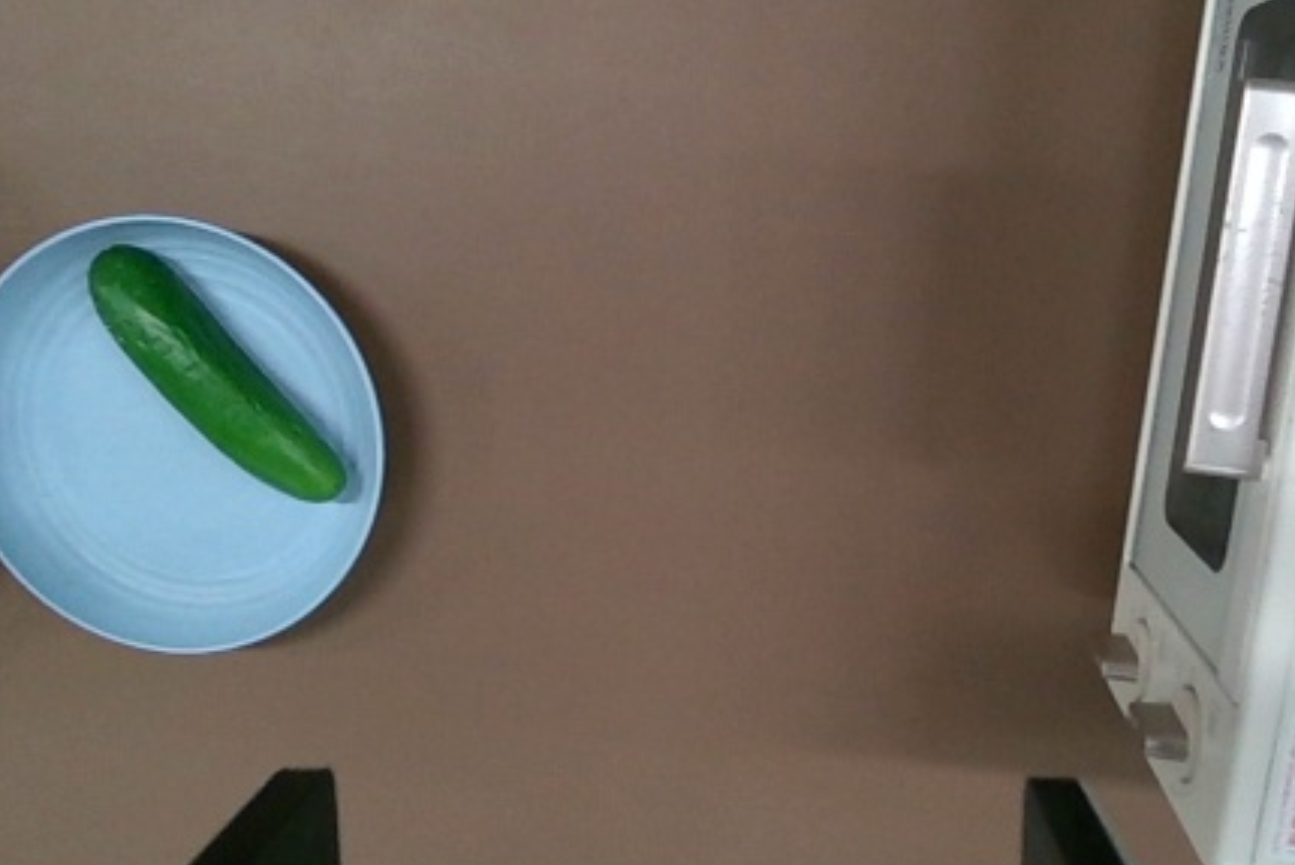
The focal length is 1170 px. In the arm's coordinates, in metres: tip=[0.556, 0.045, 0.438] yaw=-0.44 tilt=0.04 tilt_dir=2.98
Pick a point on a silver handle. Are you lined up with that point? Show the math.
Silver handle: at (1281, 113)
Spot straight below the gripper: (795, 362)
Error right in the image: about 0.167 m
Error up in the image: about 0.104 m
Image right, in the arm's axes = (cos(yaw), sin(yaw)) = (cos(-0.44), sin(-0.44)) = (0.905, -0.426)
Image up, in the arm's axes = (-sin(yaw), cos(yaw)) = (0.426, 0.905)
Move = error right * image right + error up * image up = 0.167 * (0.905, -0.426) + 0.104 * (0.426, 0.905) = (0.195, 0.023) m
New position = tip + move = (0.556, 0.045) + (0.195, 0.023) = (0.751, 0.068) m
Length of the move = sqrt(0.195^2 + 0.023^2) = 0.196 m
Lined up (within 0.02 m)? 0.196 >= 0.02, so no
